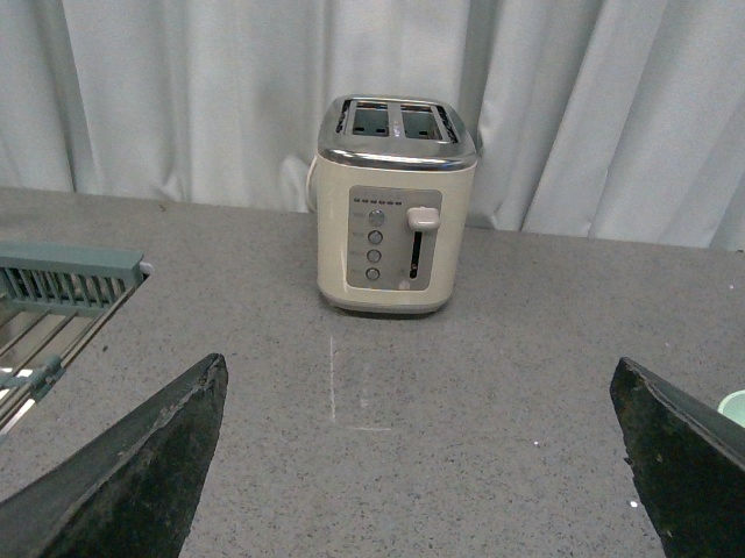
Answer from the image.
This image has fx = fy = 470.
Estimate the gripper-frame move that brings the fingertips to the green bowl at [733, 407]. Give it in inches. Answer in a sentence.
The gripper should go 10.8 inches to the right, 7.7 inches down and 7.3 inches forward.

